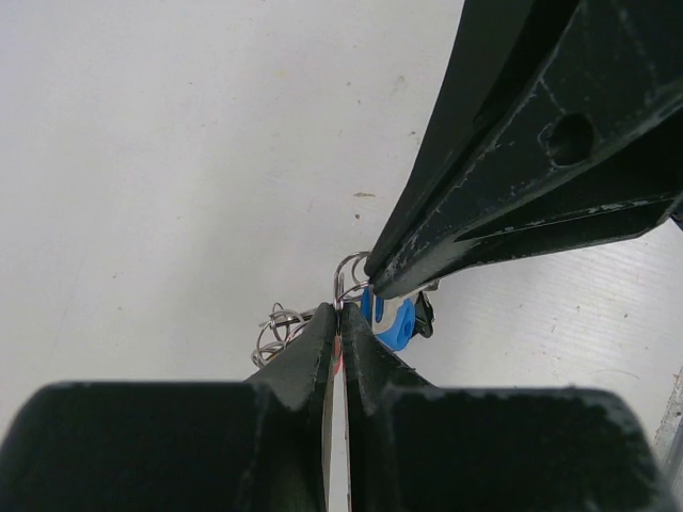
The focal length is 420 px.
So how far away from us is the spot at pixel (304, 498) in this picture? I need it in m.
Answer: The camera is 0.060 metres from the spot at pixel (304, 498).
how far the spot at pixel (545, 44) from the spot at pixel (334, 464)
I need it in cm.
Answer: It comes to 8.7 centimetres.
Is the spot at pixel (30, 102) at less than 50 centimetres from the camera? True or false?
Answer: true
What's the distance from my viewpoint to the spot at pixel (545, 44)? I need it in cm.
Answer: Somewhere near 7.2 centimetres.
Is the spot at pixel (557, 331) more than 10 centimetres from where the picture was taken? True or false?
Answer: true
